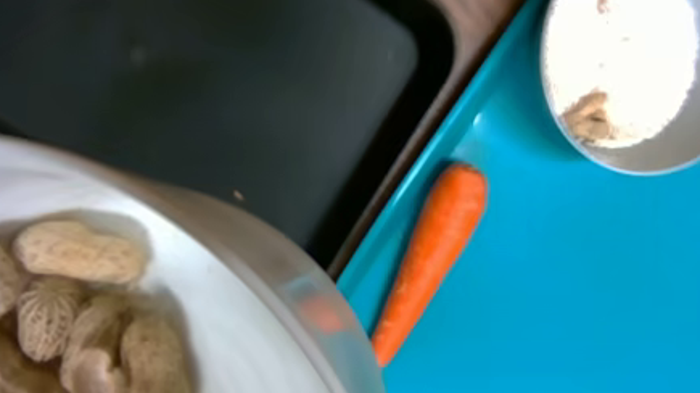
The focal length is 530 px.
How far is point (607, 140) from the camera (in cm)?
27.9
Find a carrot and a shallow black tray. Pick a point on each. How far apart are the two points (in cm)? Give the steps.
Carrot: at (454, 206), depth: about 28.1 cm
Shallow black tray: at (247, 91), depth: about 27.0 cm
Gap across the image: about 12.4 cm
Depth gap = 28.1 - 27.0 = 1.1 cm
Distance = sqrt(gap across the image^2 + depth gap^2) = sqrt(12.4^2 + 1.1^2) = 12.4 cm
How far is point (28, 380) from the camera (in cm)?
12.1
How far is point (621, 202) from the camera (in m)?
0.32
